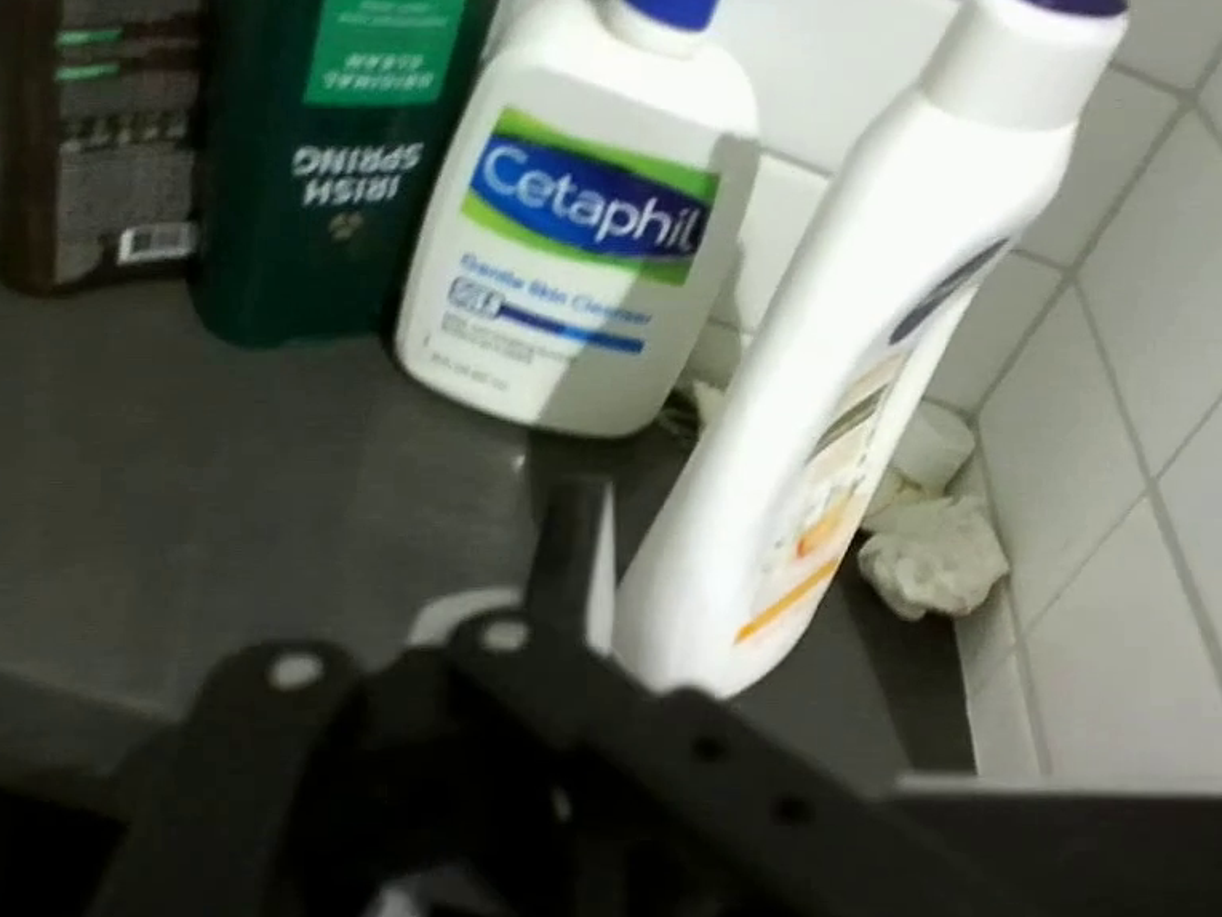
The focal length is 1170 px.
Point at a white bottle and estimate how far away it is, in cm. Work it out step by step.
Pixel: (576, 248)
Edges: (481, 77), (754, 182)
Size in the image = √((754 - 481)² + (182 - 77)²) = 292 px
Physical size ≈ 9.0 cm
Depth = focal length · physical size / size in the image = 1170 · 9.0 / 292 = 36.1 cm
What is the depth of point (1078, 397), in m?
0.408
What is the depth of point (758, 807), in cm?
8.5
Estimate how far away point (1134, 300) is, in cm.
39.2
